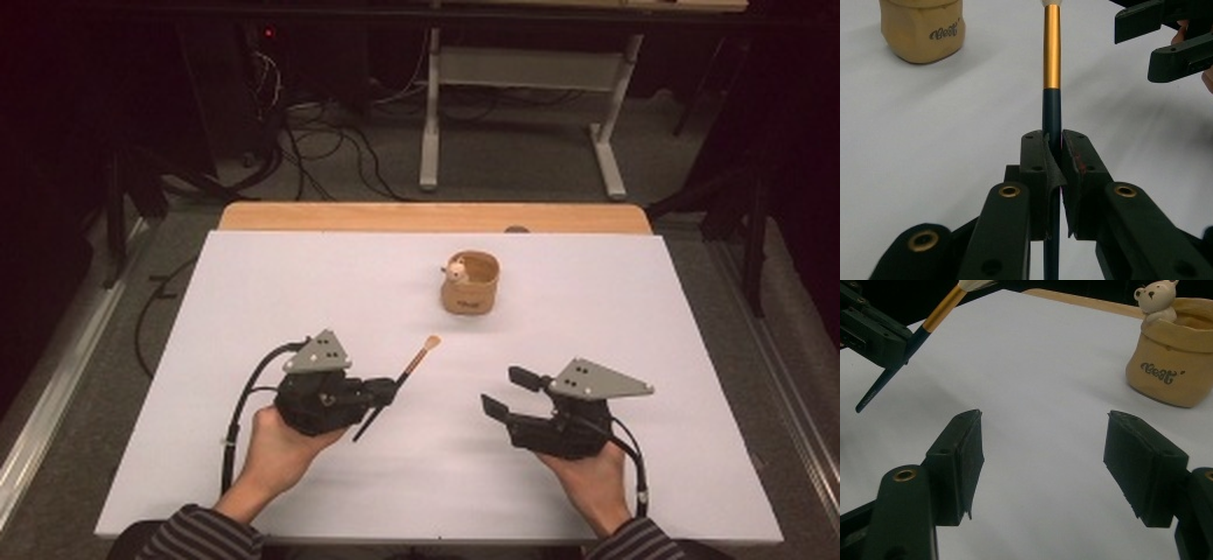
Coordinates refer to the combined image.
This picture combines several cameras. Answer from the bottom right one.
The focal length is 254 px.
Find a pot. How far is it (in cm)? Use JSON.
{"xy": [1184, 362], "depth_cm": 21.1}
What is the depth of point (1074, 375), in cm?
30.2
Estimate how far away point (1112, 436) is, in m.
0.097
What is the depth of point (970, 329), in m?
0.436
